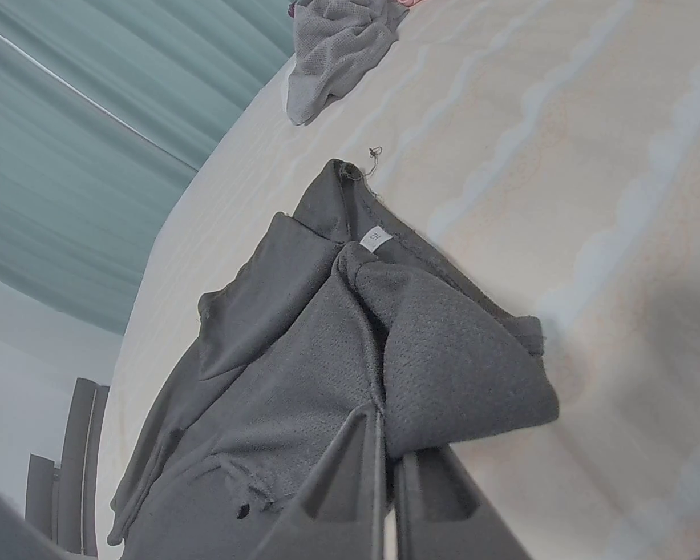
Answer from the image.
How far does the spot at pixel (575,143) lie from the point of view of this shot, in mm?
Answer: 106 mm.
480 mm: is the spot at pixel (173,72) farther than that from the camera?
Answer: Yes.
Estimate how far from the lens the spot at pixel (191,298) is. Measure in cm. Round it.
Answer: 41 cm.
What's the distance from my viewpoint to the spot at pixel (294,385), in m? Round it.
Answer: 0.16 m.
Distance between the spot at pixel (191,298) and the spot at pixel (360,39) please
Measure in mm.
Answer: 413 mm.
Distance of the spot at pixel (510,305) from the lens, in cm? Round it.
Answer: 11 cm.
